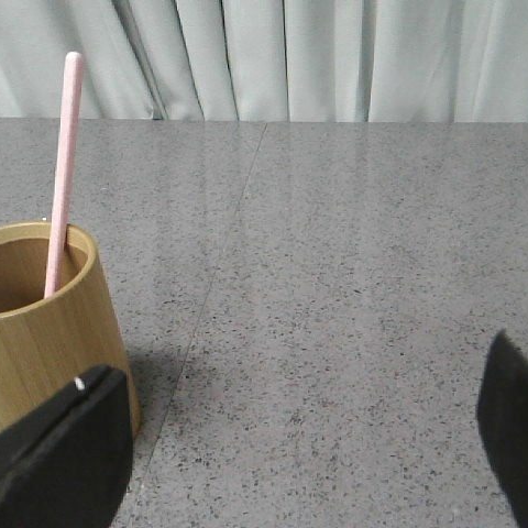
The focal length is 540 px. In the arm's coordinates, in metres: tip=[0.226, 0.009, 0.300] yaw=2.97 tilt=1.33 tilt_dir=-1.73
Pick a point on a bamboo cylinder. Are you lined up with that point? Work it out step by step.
Bamboo cylinder: at (15, 345)
Where the gripper would land if lowered straight down: below the image
Gap right in the image ≈ -0.133 m
Gap up in the image ≈ 0.101 m
Image right, in the arm's axes = (cos(yaw), sin(yaw)) = (cos(2.97), sin(2.97)) = (-0.985, 0.171)
Image up, in the arm's axes = (-sin(yaw), cos(yaw)) = (-0.171, -0.985)
Move = gap right × image right + gap up × image up = -0.133 × (-0.985, 0.171) + 0.101 × (-0.171, -0.985) = (0.114, -0.122) m
New position = tip + move = (0.226, 0.009) + (0.114, -0.122) = (0.340, -0.113) m
Distance to move = √(0.114² + (-0.122)²) = 0.167 m
Lined up (within 0.02 m)? 0.167 ≥ 0.02, so no
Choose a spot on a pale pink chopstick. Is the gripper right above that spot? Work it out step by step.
Pale pink chopstick: at (75, 61)
Where the gripper would land if lowered straight down: below the image
Gap right in the image ≈ -0.102 m
Gap up in the image ≈ 0.180 m
Image right, in the arm's axes = (cos(yaw), sin(yaw)) = (cos(2.97), sin(2.97)) = (-0.985, 0.171)
Image up, in the arm's axes = (-sin(yaw), cos(yaw)) = (-0.171, -0.985)
Move = gap right × image right + gap up × image up = -0.102 × (-0.985, 0.171) + 0.180 × (-0.171, -0.985) = (0.070, -0.195) m
New position = tip + move = (0.226, 0.009) + (0.070, -0.195) = (0.296, -0.186) m
Distance to move = √(0.070² + (-0.195)²) = 0.207 m
Lined up (within 0.02 m)? 0.207 ≥ 0.02, so no
